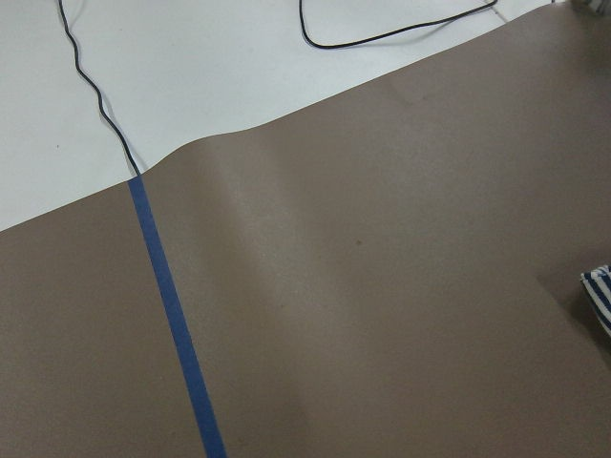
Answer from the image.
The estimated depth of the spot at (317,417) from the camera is 235 millimeters.
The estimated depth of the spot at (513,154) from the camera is 296 millimeters.
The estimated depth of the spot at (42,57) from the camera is 543 millimeters.
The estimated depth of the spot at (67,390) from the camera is 256 millimeters.
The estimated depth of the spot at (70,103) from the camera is 503 millimeters.
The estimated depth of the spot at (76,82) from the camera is 517 millimeters.
